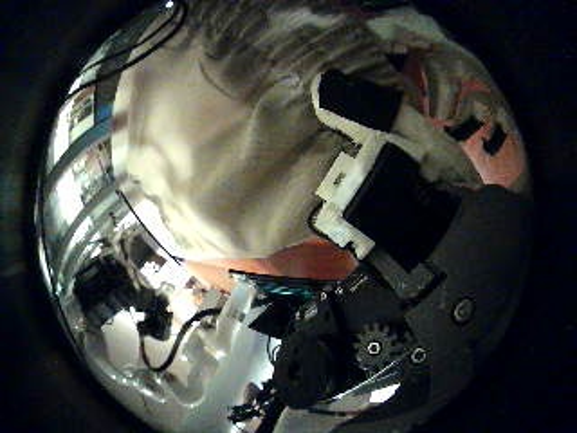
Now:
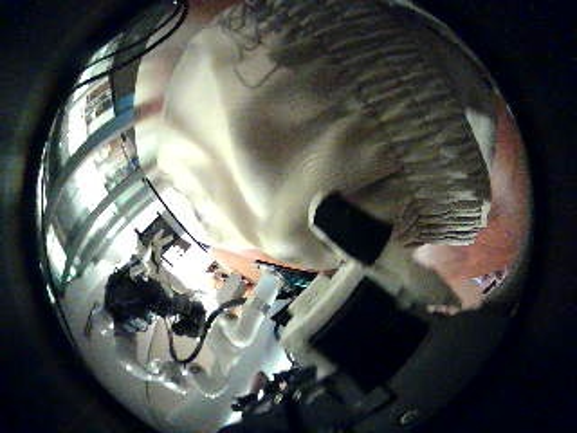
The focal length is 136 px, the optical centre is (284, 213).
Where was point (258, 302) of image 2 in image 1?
[234, 309]
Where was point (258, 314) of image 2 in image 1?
[235, 323]
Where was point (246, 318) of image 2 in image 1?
[223, 327]
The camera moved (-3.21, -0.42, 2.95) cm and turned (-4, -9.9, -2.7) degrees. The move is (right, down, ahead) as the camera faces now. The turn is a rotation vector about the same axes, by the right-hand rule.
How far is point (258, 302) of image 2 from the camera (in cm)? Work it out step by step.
Match in image 1: (234, 309)
Lens distortion: too large to triangulate
Depth by eye ~ 44.7 cm
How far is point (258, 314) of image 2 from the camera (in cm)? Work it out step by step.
Match in image 1: (235, 323)
Lens distortion: too large to triangulate
Depth by eye ~ 42.2 cm
